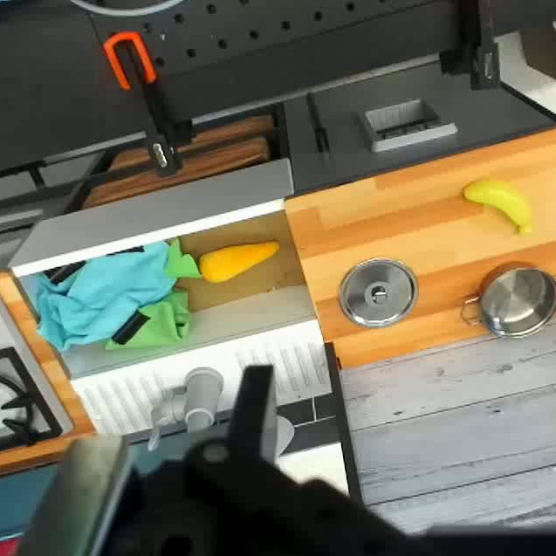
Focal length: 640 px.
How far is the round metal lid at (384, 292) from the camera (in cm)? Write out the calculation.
Physical size ≈ 9.9 cm
Opposite edges: (339, 292), (417, 292)
Size in pixels = 417 − 339 = 78 px
Depth = focal length × physical size ÷ size in pixels = 640 × 9.9 ÷ 78 = 81.2 cm
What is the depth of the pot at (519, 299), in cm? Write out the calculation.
Physical size ≈ 9.9 cm
Opposite edges: (507, 336), (529, 266)
Size in pixels = √((529 − 507)² + (336 − 266)²) = 73 px
Depth = focal length × physical size ÷ size in pixels = 640 × 9.9 ÷ 73 = 86.8 cm
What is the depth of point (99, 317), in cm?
83.4
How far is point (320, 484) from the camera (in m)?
0.098
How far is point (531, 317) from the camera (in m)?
0.843
